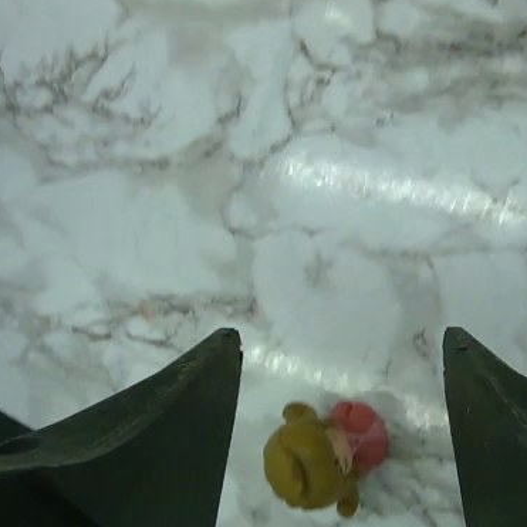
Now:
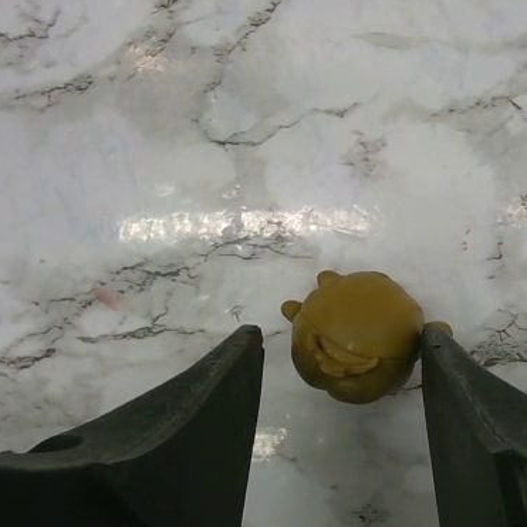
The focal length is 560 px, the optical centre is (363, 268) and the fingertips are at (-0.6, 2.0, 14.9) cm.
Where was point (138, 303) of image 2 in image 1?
[161, 323]
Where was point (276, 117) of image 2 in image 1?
[269, 222]
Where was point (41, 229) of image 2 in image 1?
[121, 256]
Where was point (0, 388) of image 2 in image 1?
[79, 348]
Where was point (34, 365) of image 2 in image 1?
[99, 341]
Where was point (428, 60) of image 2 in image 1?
[378, 210]
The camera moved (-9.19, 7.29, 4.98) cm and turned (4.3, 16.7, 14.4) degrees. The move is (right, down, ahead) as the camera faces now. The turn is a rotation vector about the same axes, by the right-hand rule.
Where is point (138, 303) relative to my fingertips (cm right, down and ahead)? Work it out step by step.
Same point in image 1: (161, 323)
Lens distortion: small
With the camera's turn undone = (161, 323) rotated by (-4.3, -16.7, -14.4) degrees = (-24, 459)
Disparity in x = -24 - 138 = -162 px
Pixels from centre = -24 - 363 = -387 px
Depth = (focal length * move right - pixels from centre * move ahead) / disparity = (560 * (-9.19) - (-387) * 4.98) / (-162) = (-5146.4 - (-1927.26)) / (-162) = -3219.14 / (-162) = 19.9 cm
Right of the camera = (x - centre x) * depth / focal length = (138 - 363) * 19.9 / 560 = -8.0 cm
Down from the camera = (y - centre y) * depth / focal length = (303 - 268) * 19.9 / 560 = 1.2 cm
Offset = (right, down, depth) - fingertips = (-8.0, 1.2, 19.9) - (-0.6, 2.0, 14.9) = (-7.4, -0.8, 5.0) cm
Would the fingertips close on that exact spot? no
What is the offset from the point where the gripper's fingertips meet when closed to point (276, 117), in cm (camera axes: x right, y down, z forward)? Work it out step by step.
Same point in image 1: (269, 222)
Lens distortion: small
With the camera's turn undone = (269, 222) rotated by (-4.3, -16.7, -14.4) degrees = (85, 311)
Disparity in y = 311 - 117 = 194 px
Pixels from centre = 311 - 268 = 43 px
Depth = (focal length * move down - pixels from centre * move ahead) / disparity = (560 * 7.29 - 43 * 4.98) / 194 = (4082.4 - 214.14) / 194 = 3868.26 / 194 = 19.9 cm
Right of the camera = (x - centre x) * depth / focal length = (276 - 363) * 19.9 / 560 = -3.1 cm
Down from the camera = (y - centre y) * depth / focal length = (117 - 268) * 19.9 / 560 = -5.4 cm
Offset = (right, down, depth) - fingertips = (-3.1, -5.4, 19.9) - (-0.6, 2.0, 14.9) = (-2.5, -7.4, 5.0) cm
Would the fingertips close on that exact spot? no
